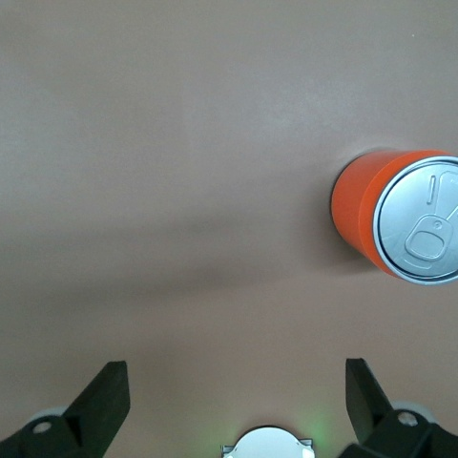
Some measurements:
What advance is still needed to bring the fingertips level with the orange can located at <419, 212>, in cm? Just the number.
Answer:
30
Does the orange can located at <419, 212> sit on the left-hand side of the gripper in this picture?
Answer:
nope
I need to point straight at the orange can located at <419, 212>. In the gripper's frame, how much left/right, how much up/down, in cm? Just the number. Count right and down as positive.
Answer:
(21, -5)
